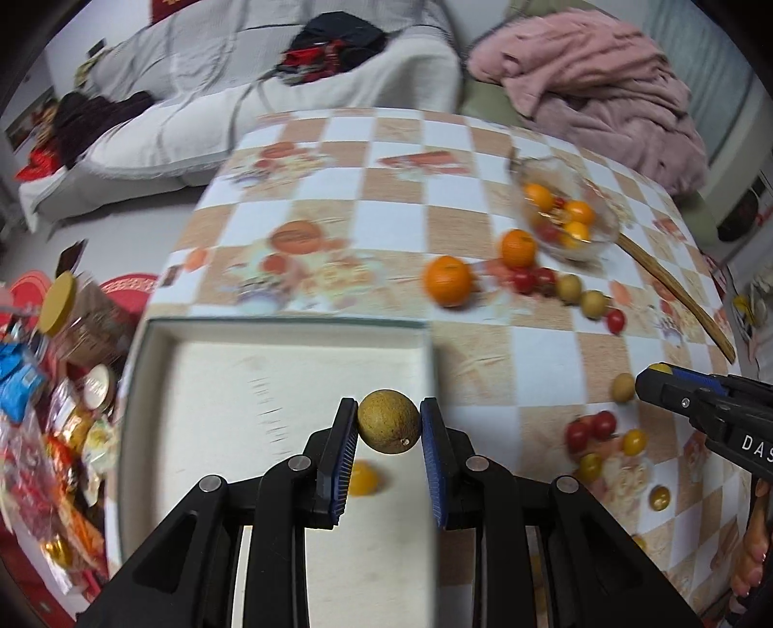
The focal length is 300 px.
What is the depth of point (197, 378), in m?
0.189
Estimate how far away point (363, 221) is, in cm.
26.3
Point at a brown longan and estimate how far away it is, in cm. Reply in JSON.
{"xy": [389, 428], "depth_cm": 10.4}
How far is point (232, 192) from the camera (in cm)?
28.3
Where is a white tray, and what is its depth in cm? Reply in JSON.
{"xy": [285, 326], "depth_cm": 18.7}
